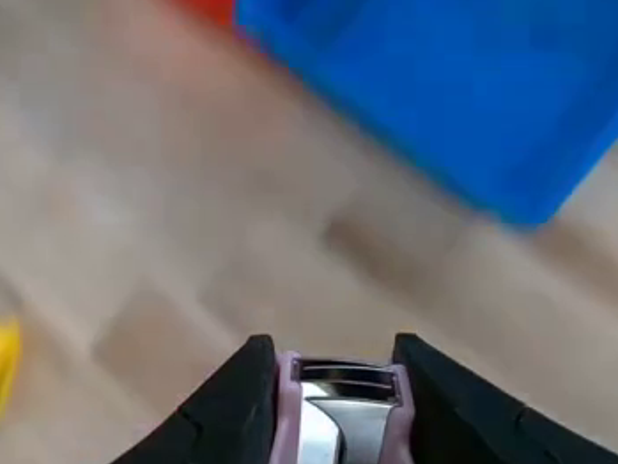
depth to the small pink-and-metal stapler remover seen at 332,445	8.5 cm
pixel 177,183 depth value	23.5 cm
pixel 610,266 depth (from camera)	20.6 cm
farther item, pixel 493,457 vs pixel 493,239	pixel 493,239
pixel 119,371 distance to camera	22.3 cm
pixel 429,114 depth from viewpoint	22.1 cm
